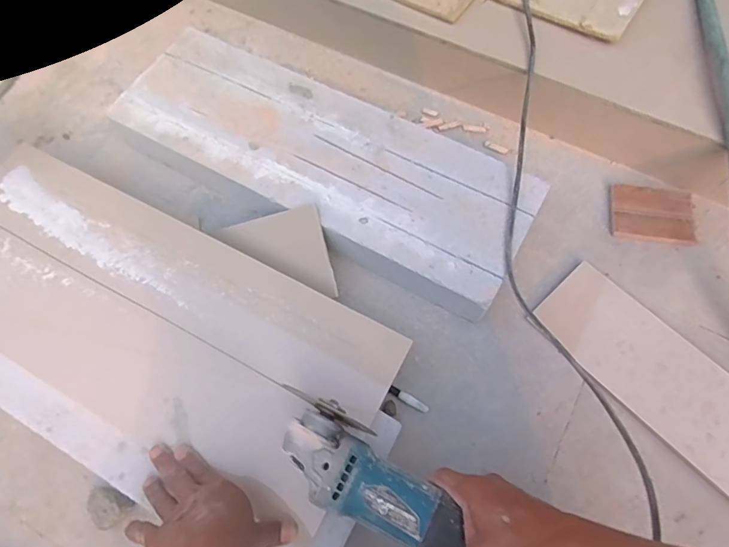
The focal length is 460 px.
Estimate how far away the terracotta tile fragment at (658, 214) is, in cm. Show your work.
Endpoints: (610, 209), (693, 218)
Physical size ≈ 11.6 cm
Apparent size = √((693 - 610)² + (218 - 209)²) = 83 px
Distance = focal length × physical size / apparent size = 460 × 11.6 / 83 = 64.3 cm
